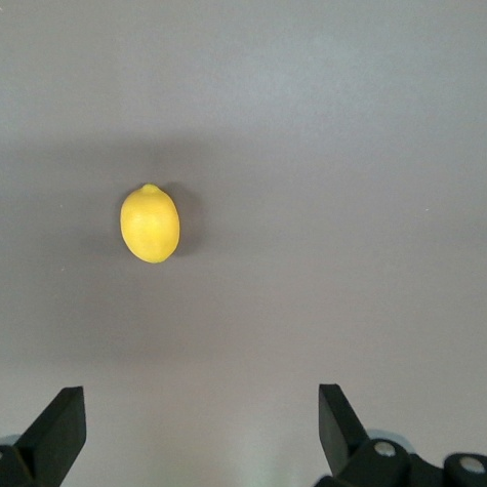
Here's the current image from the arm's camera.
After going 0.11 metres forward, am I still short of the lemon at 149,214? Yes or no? yes
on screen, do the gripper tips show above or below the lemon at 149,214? below
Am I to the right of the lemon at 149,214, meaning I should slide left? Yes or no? yes
